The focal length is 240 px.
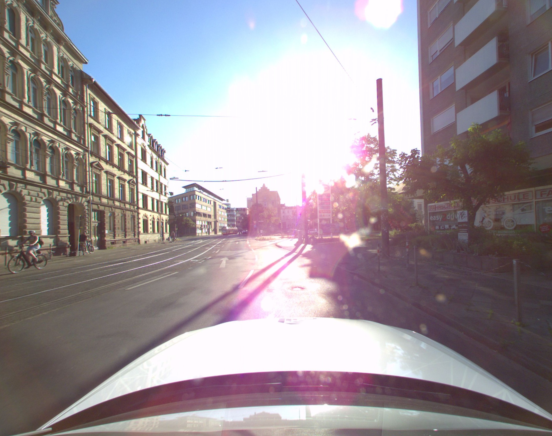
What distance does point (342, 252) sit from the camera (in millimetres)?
14413

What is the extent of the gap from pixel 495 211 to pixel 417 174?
6.54 m

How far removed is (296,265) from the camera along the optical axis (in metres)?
10.4

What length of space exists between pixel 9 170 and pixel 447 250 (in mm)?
20970

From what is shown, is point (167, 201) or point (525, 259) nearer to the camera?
point (525, 259)

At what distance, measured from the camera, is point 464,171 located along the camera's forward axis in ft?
33.7

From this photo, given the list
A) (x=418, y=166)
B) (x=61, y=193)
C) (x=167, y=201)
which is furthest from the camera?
(x=167, y=201)

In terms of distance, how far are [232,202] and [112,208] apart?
12.6 m

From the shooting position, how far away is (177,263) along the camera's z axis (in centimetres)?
1272

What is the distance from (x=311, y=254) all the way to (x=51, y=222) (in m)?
19.1

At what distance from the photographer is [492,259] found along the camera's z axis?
6.29m

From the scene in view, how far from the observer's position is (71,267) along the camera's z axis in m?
13.6

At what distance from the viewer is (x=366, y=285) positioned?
21.3 feet

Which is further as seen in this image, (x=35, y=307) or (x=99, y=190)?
(x=99, y=190)

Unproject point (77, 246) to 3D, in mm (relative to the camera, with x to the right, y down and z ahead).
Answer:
(-17218, 2539, 22028)

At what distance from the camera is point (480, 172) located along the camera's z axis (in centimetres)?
884

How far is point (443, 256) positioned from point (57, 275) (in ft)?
51.6

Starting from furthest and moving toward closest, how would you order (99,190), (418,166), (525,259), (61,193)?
(99,190) → (61,193) → (418,166) → (525,259)

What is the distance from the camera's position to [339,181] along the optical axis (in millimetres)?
33099

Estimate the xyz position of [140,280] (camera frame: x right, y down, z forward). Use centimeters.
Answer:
(-450, 210, 823)

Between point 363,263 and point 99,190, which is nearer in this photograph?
point 363,263

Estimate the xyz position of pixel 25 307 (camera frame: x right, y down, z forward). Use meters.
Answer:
(-5.45, 1.95, 5.55)

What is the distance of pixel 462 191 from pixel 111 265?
59.6ft
